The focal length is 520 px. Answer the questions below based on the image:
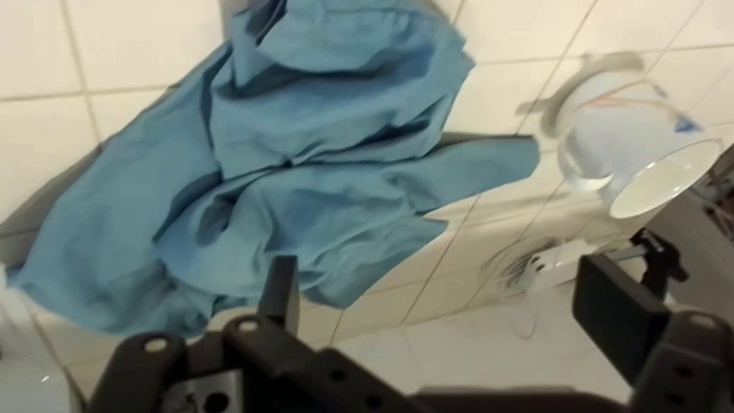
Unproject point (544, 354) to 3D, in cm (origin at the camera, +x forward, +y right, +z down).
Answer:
(79.3, 26.6, 22.3)

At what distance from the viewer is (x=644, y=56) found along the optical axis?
442mm

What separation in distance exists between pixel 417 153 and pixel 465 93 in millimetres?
60

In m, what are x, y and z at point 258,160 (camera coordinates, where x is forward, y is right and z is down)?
(0.342, -0.072, -0.031)

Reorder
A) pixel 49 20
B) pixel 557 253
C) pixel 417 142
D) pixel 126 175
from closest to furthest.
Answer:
pixel 49 20, pixel 126 175, pixel 417 142, pixel 557 253

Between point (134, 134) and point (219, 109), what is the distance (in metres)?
0.060

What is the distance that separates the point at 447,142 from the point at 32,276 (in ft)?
1.067

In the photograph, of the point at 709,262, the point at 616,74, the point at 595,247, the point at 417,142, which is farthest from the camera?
the point at 709,262

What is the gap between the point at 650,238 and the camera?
0.830 meters

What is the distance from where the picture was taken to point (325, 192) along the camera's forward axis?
14.81 inches

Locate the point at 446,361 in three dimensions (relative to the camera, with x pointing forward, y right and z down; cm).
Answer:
(75.0, 11.3, 22.3)

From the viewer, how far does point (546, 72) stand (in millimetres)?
412

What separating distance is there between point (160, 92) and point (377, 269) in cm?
28.9

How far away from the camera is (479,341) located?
779mm

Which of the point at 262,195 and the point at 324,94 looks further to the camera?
the point at 262,195

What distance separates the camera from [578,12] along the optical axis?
14.57 inches

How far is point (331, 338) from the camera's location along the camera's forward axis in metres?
0.715

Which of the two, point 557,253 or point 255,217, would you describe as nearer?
point 255,217

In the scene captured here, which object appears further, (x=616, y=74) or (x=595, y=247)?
(x=595, y=247)

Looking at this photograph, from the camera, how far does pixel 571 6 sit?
364 millimetres

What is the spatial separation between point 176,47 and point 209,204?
11.0 centimetres

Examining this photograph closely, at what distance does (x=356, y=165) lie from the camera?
37.2 centimetres

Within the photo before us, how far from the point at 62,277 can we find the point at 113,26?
0.194m
